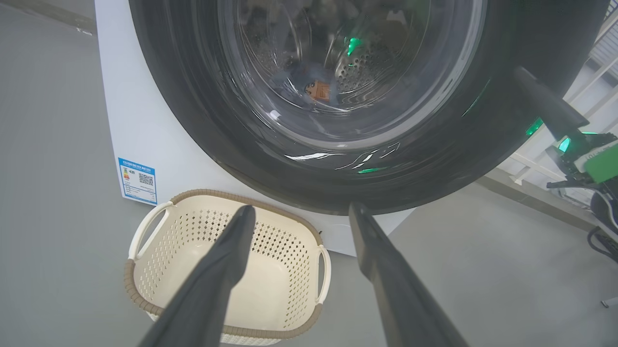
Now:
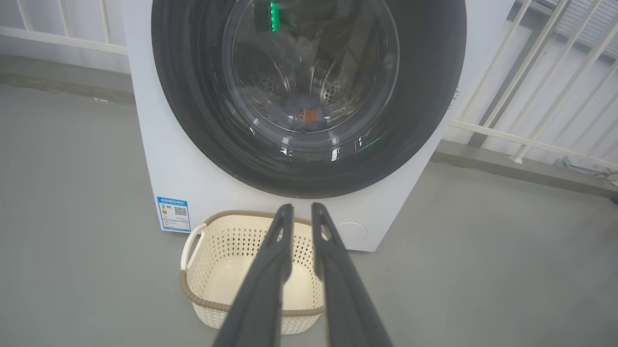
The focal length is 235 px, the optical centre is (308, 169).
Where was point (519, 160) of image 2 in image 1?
[519, 181]
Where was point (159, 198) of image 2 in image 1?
[121, 160]
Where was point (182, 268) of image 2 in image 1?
[130, 256]
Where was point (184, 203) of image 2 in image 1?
[151, 171]
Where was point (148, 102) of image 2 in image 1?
[114, 35]
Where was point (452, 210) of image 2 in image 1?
[446, 222]
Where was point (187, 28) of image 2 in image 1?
out of view
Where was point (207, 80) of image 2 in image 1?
[196, 16]
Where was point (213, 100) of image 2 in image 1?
[200, 46]
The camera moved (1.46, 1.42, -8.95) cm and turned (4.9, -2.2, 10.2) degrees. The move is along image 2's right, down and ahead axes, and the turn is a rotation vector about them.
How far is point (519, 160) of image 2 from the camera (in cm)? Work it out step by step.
Match in image 1: (519, 181)
Lens distortion: too large to triangulate
Estimated depth ≈ 141.5 cm
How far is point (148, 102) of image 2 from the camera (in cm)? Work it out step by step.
Match in image 1: (114, 35)
Lens distortion: too large to triangulate
Estimated depth ≈ 39.0 cm
